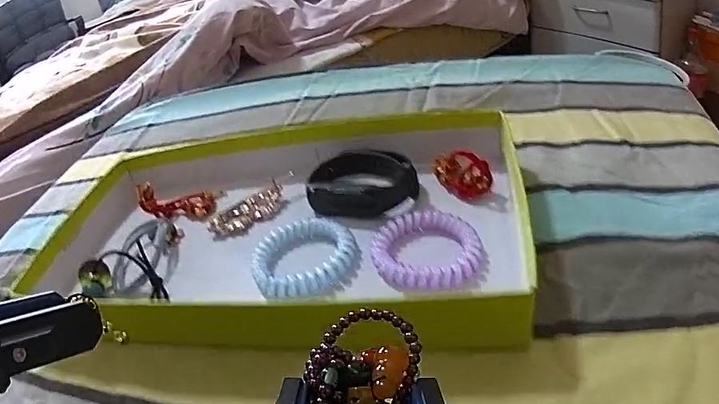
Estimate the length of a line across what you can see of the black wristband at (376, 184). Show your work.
Actual size ≈ 6.3 cm
Edge pixels: (307, 184), (419, 184)
Size in pixels = 419 - 307 = 112 px
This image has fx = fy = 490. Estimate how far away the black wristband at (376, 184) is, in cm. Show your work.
Distance from the camera = focal length · actual size / size in pixels = 490 · 6.3 / 112 = 27.6 cm
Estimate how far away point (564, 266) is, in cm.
21.6
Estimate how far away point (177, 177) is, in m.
0.342
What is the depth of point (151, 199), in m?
0.304
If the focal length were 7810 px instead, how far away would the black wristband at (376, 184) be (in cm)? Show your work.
Distance from the camera = focal length · actual size / size in pixels = 7810 · 6.3 / 112 = 439.3 cm
